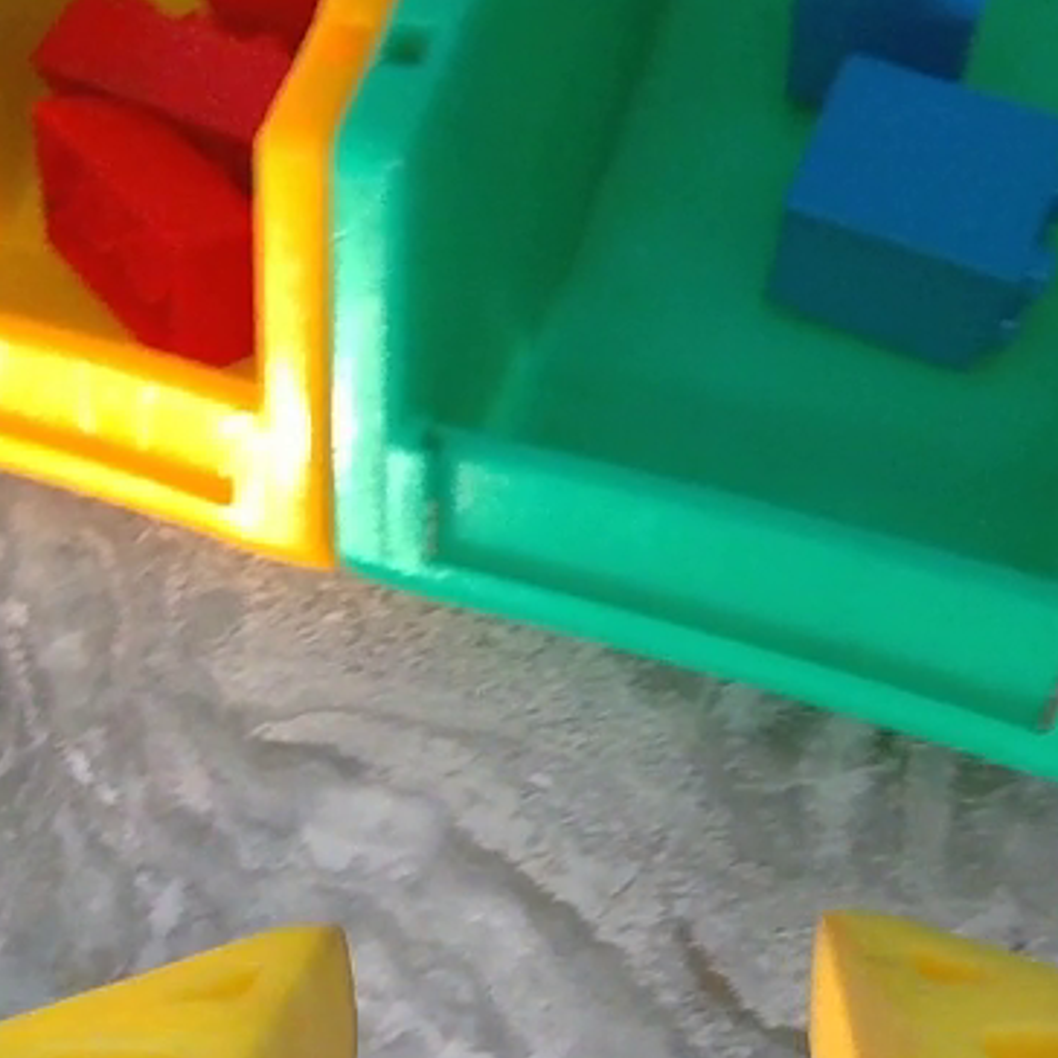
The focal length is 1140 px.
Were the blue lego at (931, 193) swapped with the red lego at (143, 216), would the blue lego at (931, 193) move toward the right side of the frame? No.
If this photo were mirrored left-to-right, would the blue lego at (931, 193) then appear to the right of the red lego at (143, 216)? No.
